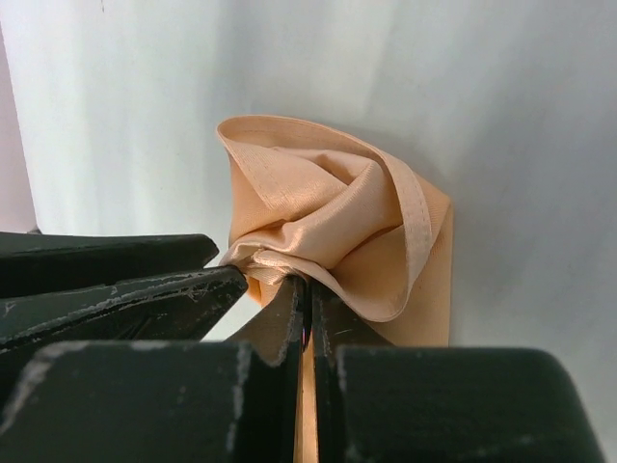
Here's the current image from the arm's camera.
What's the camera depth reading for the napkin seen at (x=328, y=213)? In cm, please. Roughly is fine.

~12 cm

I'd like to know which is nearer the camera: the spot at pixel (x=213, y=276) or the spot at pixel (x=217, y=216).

the spot at pixel (x=213, y=276)

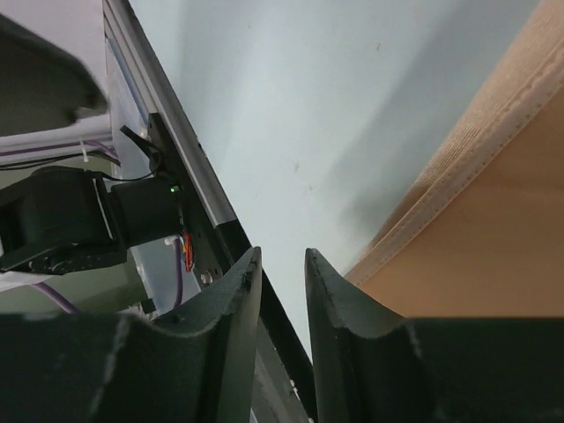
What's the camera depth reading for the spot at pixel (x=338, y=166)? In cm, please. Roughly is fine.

~17 cm

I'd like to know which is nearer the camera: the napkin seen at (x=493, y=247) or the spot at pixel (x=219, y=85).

the napkin seen at (x=493, y=247)

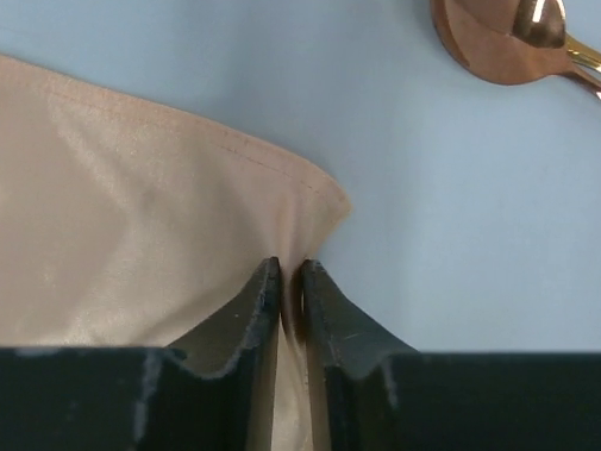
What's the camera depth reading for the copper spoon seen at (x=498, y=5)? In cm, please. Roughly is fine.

~14 cm

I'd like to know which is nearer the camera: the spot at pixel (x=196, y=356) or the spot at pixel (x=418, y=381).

the spot at pixel (x=418, y=381)

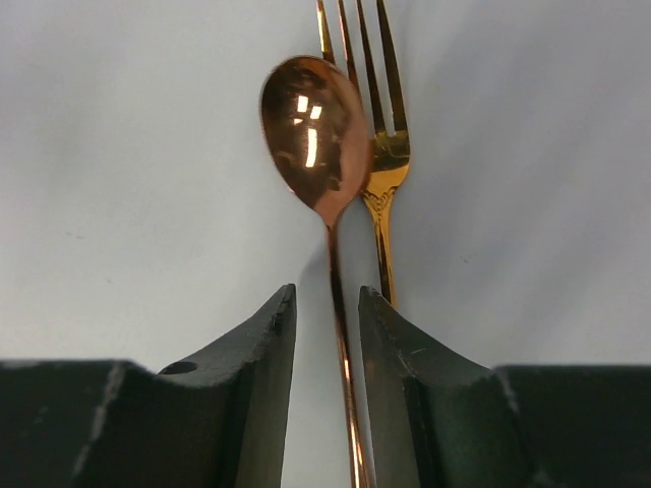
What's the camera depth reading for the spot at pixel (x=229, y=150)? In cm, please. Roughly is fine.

~16 cm

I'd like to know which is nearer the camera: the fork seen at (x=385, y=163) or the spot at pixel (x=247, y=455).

the spot at pixel (x=247, y=455)

